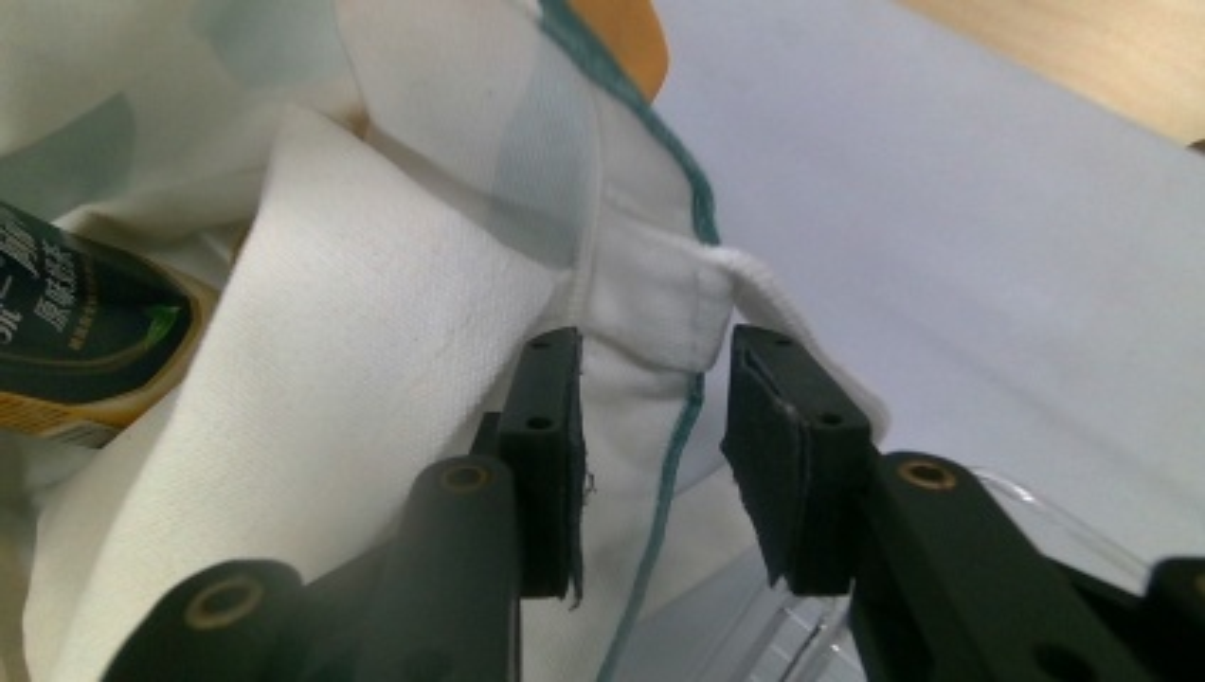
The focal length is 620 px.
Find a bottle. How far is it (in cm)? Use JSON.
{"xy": [103, 314], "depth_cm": 15.6}
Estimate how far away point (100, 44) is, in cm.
16.2
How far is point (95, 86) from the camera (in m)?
0.17
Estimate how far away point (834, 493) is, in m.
0.07
